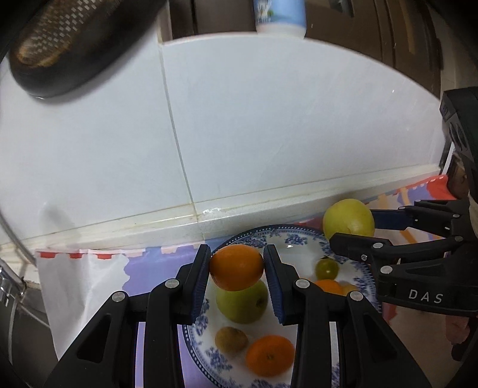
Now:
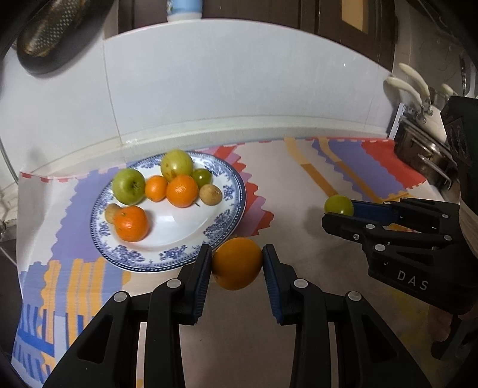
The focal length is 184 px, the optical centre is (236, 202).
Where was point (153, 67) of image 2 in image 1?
[253, 104]
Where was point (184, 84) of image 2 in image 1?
[294, 136]
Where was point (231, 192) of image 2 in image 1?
[364, 285]
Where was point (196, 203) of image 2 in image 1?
hidden
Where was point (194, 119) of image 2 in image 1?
[299, 182]
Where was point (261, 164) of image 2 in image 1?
hidden
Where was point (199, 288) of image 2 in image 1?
on the gripper
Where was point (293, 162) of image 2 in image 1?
hidden
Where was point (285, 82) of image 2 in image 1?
[385, 135]
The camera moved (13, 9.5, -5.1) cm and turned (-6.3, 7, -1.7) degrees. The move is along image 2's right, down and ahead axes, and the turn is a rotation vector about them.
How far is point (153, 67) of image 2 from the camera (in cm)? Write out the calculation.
Match in image 1: (253, 104)
Lens distortion: too large to triangulate
Depth by eye ≈ 20.6 cm
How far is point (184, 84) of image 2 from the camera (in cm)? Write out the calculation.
Match in image 1: (294, 136)
Lens distortion: too large to triangulate
Depth by eye ≈ 24.4 cm
